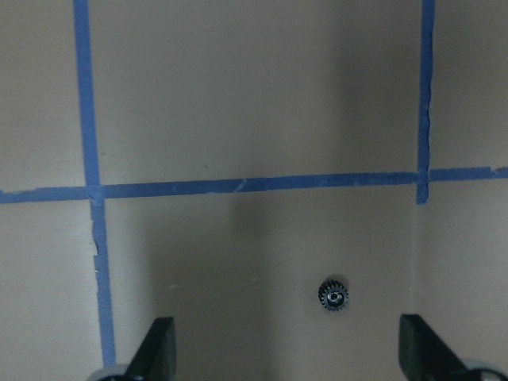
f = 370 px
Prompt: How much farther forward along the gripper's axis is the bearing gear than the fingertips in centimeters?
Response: 12.2 cm

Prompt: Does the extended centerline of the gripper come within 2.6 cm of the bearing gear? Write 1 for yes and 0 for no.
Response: 0

